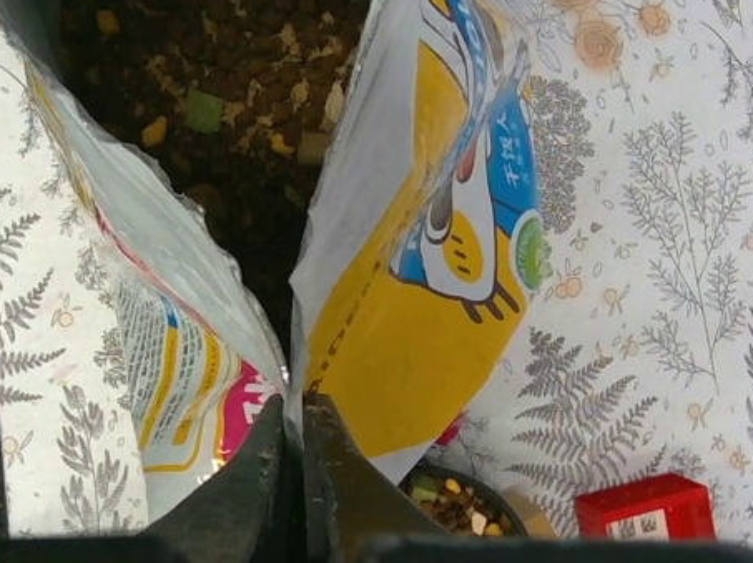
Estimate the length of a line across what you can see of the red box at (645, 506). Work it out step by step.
Actual span ≈ 7.3 cm
Endpoints: (575, 506), (710, 506)
Span in pixels = 710 − 575 = 135 px
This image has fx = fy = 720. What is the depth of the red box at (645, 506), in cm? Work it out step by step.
Distance from the camera = focal length × actual span / span in pixels = 720 × 7.3 / 135 = 38.9 cm
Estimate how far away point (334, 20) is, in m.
0.245
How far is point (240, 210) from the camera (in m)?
0.258
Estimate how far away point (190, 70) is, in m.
0.251
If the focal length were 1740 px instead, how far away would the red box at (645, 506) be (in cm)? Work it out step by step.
Distance from the camera = focal length × actual span / span in pixels = 1740 × 7.3 / 135 = 94.1 cm
